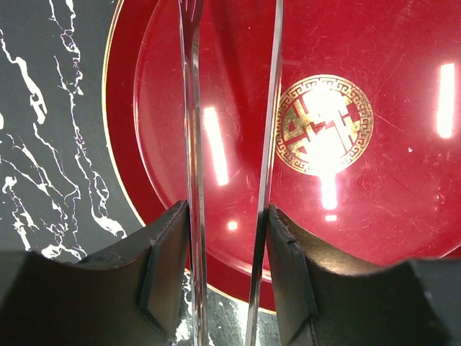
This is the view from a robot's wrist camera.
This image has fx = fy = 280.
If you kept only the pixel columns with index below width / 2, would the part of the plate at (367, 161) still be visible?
no
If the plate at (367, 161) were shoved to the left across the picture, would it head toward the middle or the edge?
the middle
